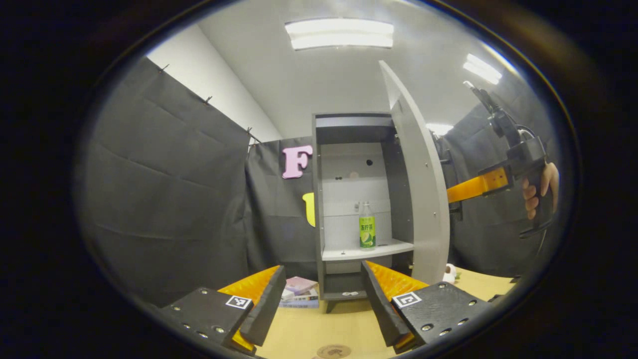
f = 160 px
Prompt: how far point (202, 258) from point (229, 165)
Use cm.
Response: About 84.5 centimetres.

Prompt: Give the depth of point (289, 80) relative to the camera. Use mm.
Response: About 1963 millimetres.

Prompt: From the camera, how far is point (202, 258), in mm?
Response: About 666 millimetres.

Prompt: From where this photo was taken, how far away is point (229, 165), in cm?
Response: About 117.0 centimetres.

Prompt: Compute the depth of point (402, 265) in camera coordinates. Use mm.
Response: About 537 millimetres.

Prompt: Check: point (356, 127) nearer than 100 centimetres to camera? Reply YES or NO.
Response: YES.

